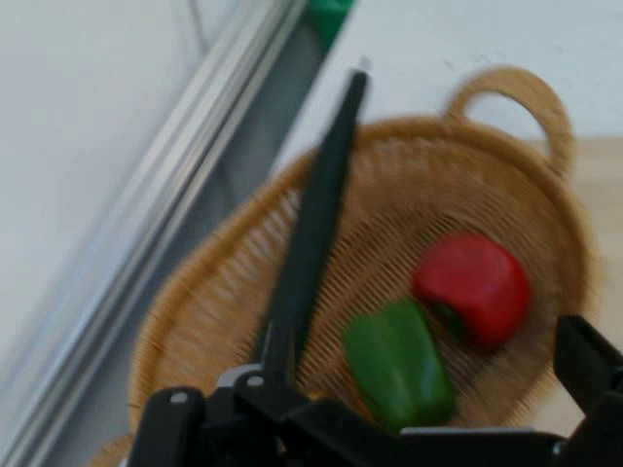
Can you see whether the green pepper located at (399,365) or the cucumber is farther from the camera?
The cucumber.
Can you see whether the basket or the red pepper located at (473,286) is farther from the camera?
The basket.
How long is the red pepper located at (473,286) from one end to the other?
0.083m.
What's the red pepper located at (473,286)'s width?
0.059m.
